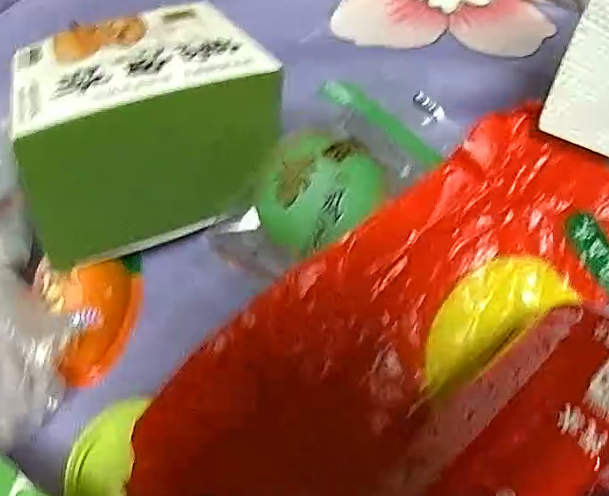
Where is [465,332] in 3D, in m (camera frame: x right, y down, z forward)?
(0.046, 0.024, 0.150)

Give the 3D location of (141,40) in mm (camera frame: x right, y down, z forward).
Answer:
(-68, -87, 206)

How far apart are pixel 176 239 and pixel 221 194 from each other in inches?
1.22

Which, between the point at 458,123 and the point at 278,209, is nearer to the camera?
the point at 278,209

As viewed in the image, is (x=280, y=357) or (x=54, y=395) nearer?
(x=280, y=357)

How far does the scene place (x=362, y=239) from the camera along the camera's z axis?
0.158m

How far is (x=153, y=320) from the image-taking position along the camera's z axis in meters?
0.205

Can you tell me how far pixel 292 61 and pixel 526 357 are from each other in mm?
222

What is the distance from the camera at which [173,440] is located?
0.135 m

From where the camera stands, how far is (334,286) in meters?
0.153

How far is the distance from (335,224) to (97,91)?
94 mm

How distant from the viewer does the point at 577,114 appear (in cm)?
15.2

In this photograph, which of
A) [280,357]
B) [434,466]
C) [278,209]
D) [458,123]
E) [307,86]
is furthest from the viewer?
[307,86]

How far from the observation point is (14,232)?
209mm

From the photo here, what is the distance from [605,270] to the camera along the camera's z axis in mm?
153

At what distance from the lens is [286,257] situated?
18.9 cm

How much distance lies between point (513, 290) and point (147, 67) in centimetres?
14.6
